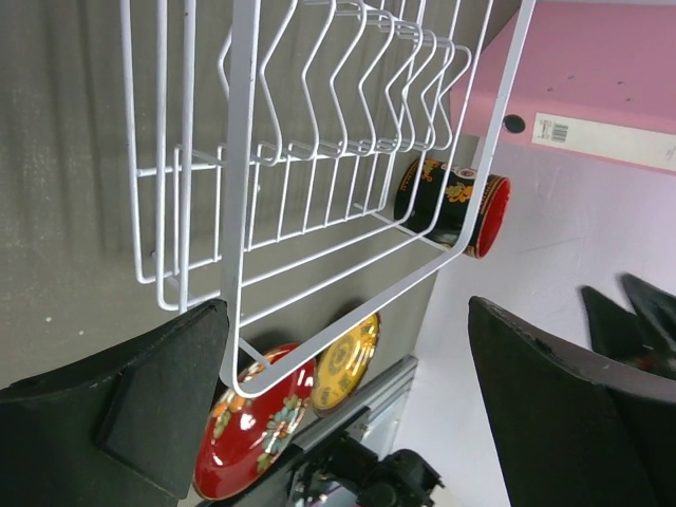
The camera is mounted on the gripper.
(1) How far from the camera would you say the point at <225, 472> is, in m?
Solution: 0.381
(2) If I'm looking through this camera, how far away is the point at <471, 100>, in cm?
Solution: 53.2
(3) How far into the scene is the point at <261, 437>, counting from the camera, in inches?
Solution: 16.7
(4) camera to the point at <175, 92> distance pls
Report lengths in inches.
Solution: 8.9
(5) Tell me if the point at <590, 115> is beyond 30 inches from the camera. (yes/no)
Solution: no
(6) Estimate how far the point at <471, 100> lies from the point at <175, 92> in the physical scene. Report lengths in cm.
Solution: 41.6
